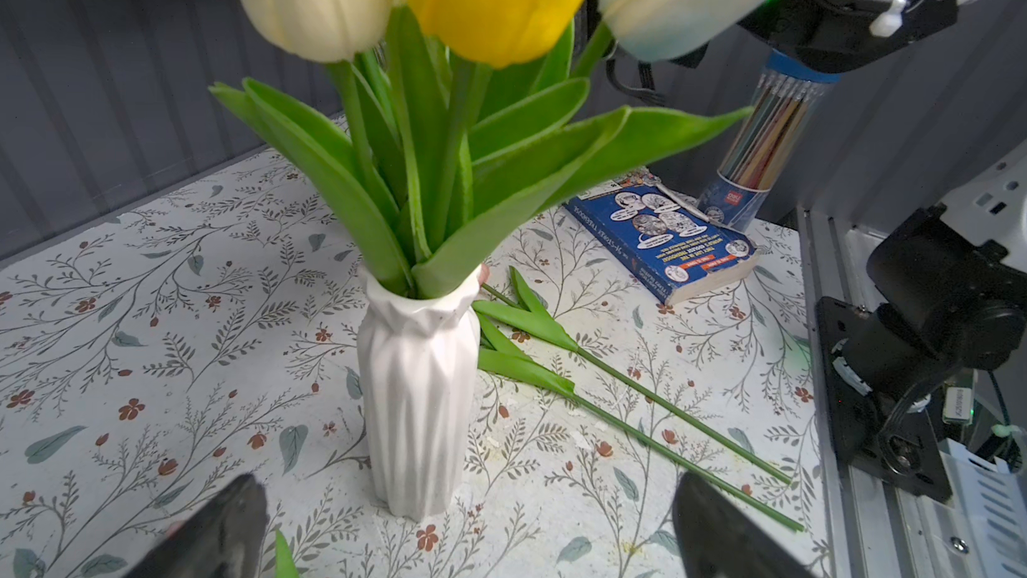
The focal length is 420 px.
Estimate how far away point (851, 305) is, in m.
0.450
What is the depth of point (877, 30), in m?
0.197
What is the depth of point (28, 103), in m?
0.408
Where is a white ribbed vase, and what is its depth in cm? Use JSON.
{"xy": [417, 393], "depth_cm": 18.6}
